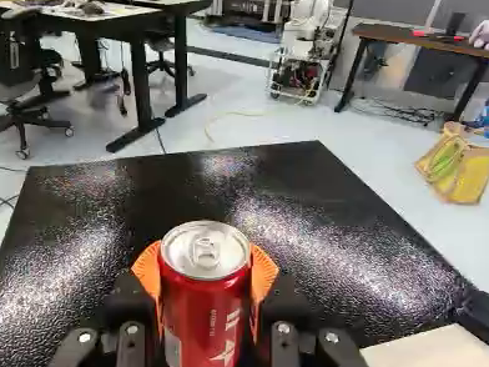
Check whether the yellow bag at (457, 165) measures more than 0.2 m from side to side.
yep
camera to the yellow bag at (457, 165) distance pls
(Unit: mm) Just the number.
1689
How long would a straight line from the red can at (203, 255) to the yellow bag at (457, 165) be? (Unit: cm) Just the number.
211.0
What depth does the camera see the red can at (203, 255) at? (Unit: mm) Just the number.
171
